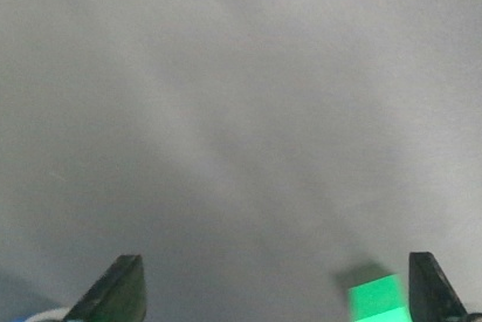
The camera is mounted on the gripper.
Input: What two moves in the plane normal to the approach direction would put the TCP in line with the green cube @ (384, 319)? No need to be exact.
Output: 6 cm right and 9 cm down
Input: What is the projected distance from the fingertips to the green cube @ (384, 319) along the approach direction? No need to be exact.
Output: 14 cm
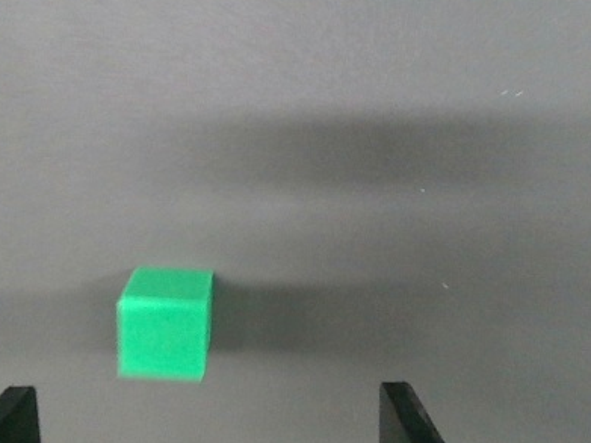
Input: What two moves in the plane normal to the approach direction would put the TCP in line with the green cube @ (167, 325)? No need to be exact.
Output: 2 cm left and 1 cm up
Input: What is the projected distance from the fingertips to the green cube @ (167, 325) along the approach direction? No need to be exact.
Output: 7 cm
